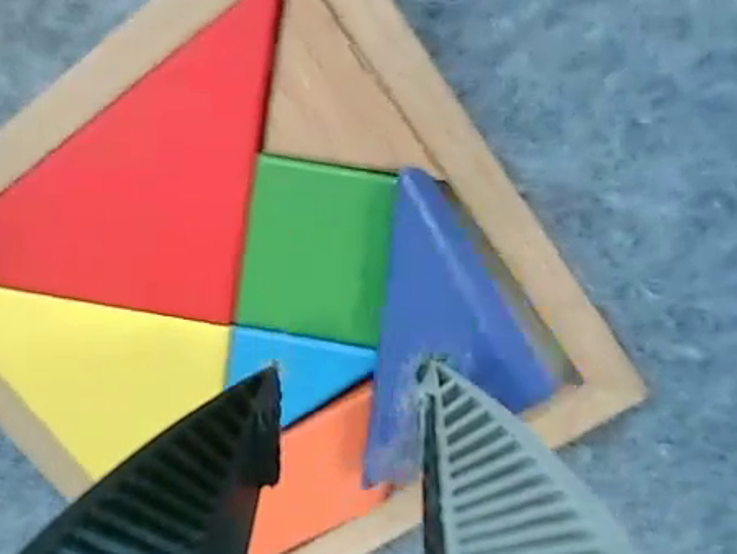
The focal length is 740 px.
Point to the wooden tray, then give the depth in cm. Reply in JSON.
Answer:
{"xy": [461, 158], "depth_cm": 14.4}

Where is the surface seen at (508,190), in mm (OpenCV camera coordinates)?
(27, -17, 146)

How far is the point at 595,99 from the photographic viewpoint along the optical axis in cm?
14.9

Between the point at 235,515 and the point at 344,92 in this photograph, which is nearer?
the point at 235,515

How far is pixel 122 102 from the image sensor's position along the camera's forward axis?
0.141 m

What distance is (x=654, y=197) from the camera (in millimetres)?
155

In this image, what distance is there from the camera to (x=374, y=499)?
167 millimetres

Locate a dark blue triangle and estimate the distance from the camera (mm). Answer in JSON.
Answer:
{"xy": [447, 295], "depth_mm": 146}

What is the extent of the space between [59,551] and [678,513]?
142 millimetres

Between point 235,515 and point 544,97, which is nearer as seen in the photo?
point 235,515

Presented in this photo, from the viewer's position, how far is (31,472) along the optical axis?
177 mm

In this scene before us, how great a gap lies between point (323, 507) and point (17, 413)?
0.237 feet

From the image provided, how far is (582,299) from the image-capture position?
153 mm

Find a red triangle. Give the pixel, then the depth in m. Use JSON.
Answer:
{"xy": [133, 182], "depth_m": 0.145}

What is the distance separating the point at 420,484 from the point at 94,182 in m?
0.096

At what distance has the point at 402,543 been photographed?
0.590 ft

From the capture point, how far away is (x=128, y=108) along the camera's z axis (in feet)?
0.463

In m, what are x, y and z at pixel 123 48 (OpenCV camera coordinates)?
(-0.047, -0.044, 0.139)

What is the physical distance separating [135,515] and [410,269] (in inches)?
2.92
